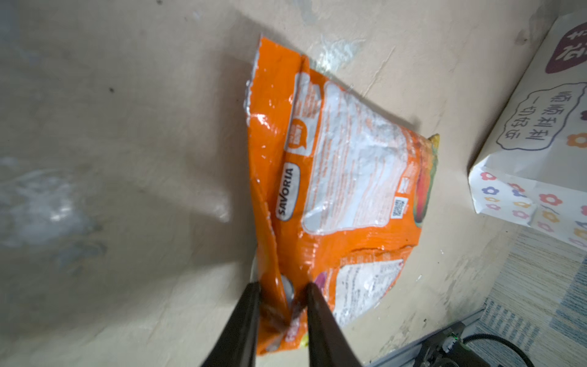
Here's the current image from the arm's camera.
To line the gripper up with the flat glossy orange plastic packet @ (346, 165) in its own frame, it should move 2.9cm to the right and 5.2cm up.
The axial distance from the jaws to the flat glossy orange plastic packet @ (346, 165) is 2.1cm.
